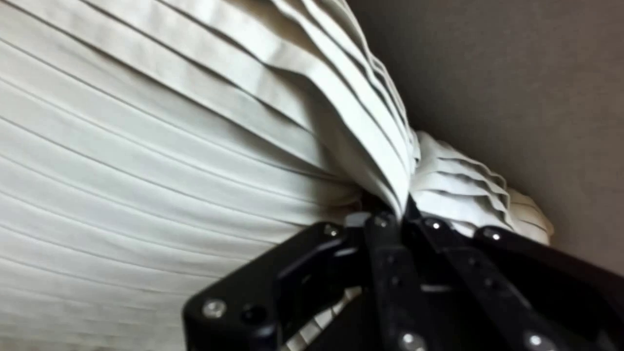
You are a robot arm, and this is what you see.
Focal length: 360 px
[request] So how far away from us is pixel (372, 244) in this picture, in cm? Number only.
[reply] 11.0
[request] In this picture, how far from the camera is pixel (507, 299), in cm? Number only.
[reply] 8.3
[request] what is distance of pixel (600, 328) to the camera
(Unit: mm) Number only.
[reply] 92
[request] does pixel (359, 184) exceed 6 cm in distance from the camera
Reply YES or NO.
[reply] YES
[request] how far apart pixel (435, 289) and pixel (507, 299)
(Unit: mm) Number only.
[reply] 19
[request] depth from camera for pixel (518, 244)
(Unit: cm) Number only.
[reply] 11.5
